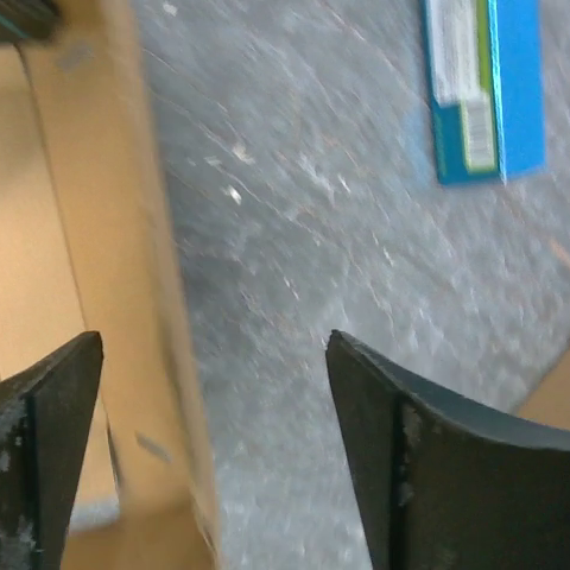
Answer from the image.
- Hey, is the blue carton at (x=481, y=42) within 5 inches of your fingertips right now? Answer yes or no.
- no
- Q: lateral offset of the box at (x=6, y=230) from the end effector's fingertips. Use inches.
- left 4.2 inches
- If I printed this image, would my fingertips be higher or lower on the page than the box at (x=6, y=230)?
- lower
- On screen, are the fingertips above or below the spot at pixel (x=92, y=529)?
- above
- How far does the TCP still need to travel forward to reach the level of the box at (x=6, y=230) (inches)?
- 3.6 inches
